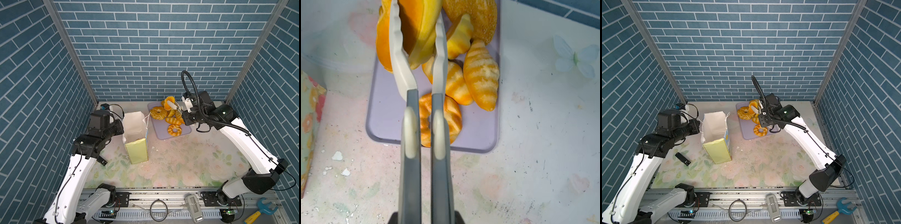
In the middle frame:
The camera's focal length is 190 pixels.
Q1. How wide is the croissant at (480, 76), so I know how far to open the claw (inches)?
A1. about 2.6 inches

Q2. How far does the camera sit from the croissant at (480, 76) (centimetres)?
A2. about 34.8 centimetres

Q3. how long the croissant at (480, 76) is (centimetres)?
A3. about 12.6 centimetres

